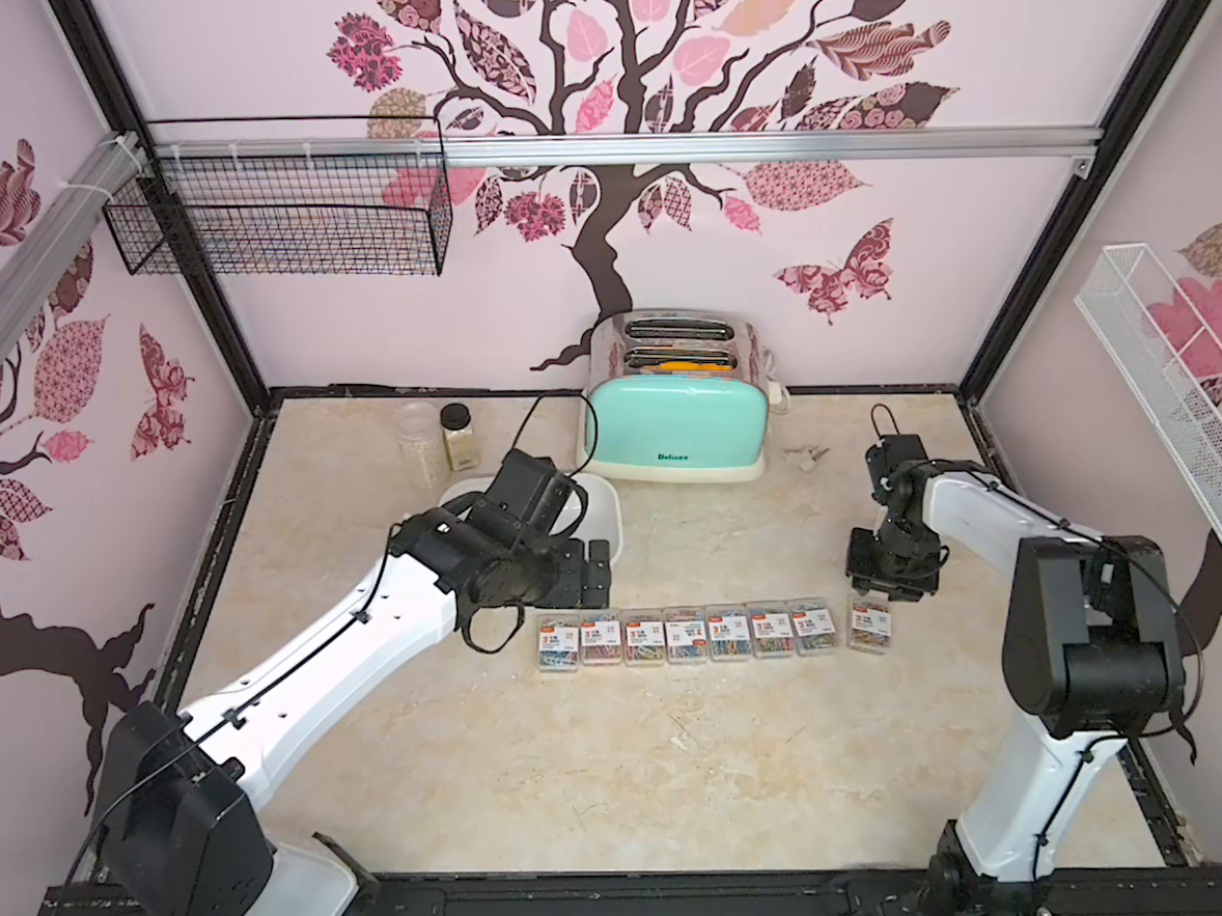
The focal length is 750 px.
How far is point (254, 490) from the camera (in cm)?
112.1
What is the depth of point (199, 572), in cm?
108.2
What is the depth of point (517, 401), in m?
1.228
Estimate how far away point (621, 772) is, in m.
0.856
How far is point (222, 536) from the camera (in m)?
1.125
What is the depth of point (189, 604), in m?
1.049
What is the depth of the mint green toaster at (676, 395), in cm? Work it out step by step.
Edge pixels: (584, 395), (767, 395)
Real span ≈ 24.4 cm
Span in pixels = 767 − 584 = 183 px
Distance from the camera = focal length × real span ÷ span in pixels = 750 × 24.4 ÷ 183 = 100.0 cm
